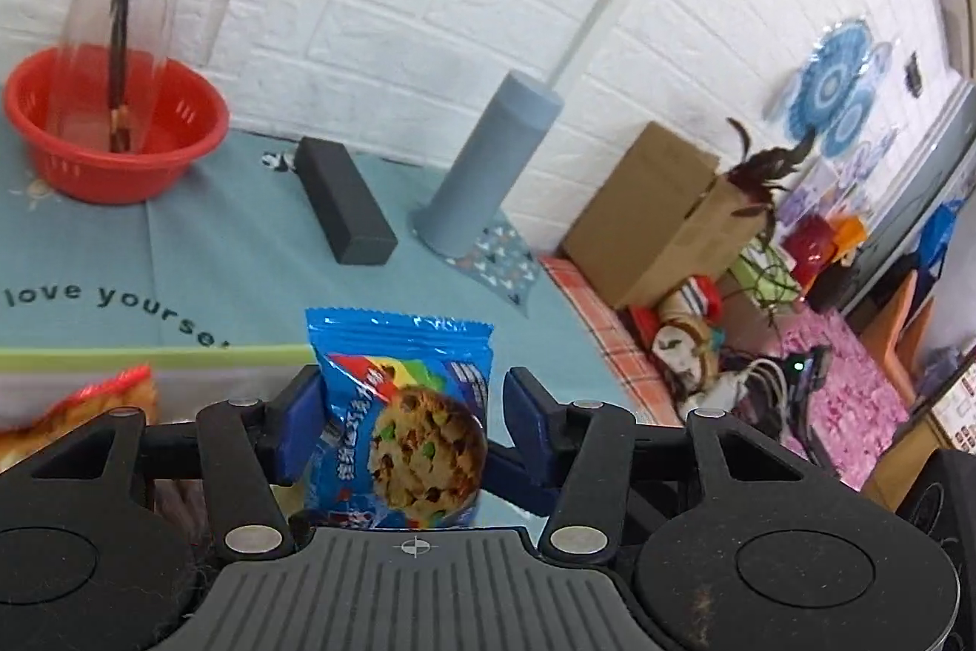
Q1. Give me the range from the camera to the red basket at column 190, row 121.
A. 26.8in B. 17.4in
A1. B

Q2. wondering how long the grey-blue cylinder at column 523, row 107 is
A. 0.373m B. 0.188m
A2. B

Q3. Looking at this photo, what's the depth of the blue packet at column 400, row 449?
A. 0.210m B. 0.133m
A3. B

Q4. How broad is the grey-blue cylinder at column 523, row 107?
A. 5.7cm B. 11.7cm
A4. A

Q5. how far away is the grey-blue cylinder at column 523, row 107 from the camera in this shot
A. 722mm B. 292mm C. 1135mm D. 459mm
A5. D

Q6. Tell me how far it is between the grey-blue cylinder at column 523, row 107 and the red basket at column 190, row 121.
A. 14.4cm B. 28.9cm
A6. B

